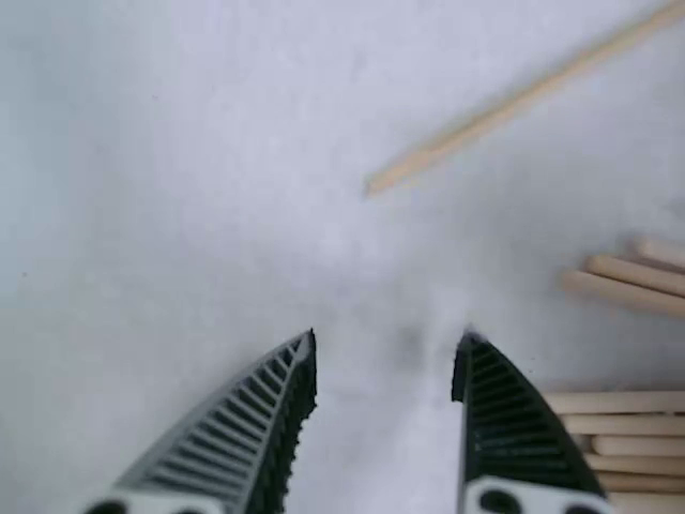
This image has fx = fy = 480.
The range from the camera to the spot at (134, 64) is 5.9 inches.
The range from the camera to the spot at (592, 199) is 5.6 inches.
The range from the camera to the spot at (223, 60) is 5.9 inches.
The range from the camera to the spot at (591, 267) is 5.5 inches.
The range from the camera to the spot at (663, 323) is 5.4 inches.
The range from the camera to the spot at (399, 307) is 5.6 inches.
